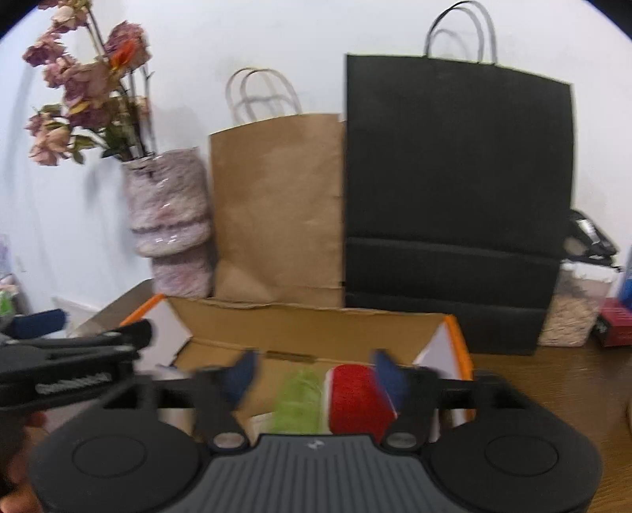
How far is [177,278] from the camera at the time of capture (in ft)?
1.349

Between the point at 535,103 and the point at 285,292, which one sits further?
the point at 285,292

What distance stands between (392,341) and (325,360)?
0.076m

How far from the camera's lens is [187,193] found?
36.9 centimetres

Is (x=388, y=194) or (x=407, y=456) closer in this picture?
(x=407, y=456)

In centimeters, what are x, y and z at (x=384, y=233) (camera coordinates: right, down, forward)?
(6.9, -5.3, 29.2)

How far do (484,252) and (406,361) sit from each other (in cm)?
14.3

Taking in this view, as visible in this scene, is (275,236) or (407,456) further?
(275,236)

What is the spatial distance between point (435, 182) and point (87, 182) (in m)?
0.737

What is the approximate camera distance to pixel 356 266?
1.031 feet

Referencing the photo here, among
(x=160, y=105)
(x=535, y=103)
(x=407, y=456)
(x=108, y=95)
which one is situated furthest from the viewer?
(x=160, y=105)

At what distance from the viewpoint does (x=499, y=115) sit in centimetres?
20.7

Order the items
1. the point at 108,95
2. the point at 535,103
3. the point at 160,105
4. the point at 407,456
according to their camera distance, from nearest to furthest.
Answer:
the point at 407,456
the point at 535,103
the point at 108,95
the point at 160,105

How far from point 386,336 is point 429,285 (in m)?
0.074

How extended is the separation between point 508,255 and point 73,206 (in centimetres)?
93.0

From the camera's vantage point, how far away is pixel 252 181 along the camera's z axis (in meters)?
0.359

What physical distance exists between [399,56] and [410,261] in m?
0.215

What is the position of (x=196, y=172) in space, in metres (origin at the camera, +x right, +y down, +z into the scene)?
(-0.175, -0.163, 0.380)

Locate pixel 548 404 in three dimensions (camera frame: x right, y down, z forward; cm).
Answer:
(24.1, 12.5, 21.7)

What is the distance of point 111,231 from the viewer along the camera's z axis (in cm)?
55.9

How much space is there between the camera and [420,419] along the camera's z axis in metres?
0.064

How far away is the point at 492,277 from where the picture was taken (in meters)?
0.274

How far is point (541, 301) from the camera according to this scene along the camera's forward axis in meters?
0.263
